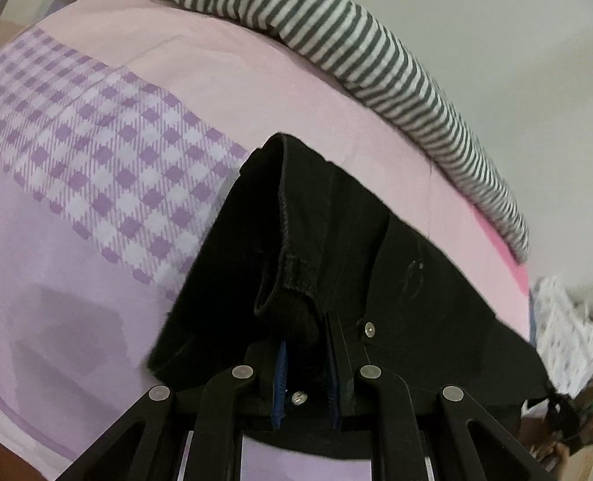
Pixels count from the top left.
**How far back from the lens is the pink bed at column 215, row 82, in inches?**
8.7 in

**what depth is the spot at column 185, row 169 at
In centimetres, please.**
18.2 cm

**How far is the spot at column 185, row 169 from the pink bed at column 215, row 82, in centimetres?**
10.8 cm

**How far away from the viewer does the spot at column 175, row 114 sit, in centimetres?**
19.0 cm

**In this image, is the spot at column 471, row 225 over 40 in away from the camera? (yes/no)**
no

